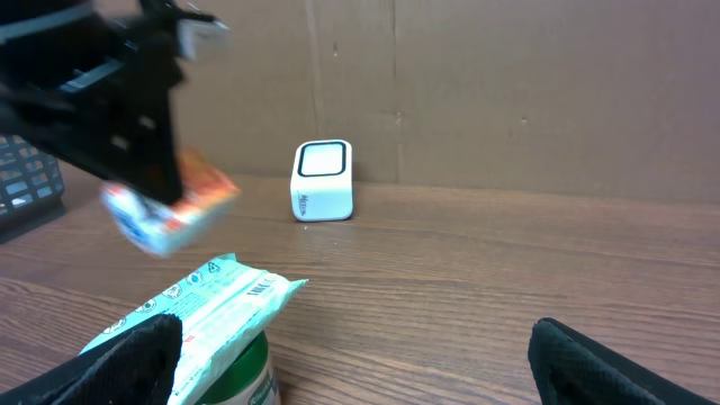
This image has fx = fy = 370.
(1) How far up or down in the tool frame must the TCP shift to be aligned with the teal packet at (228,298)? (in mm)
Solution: It's 81 millimeters down in the gripper's frame.
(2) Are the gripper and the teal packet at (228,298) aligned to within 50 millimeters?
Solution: no
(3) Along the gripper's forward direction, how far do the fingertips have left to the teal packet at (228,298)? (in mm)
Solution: About 112 millimeters along the axis.
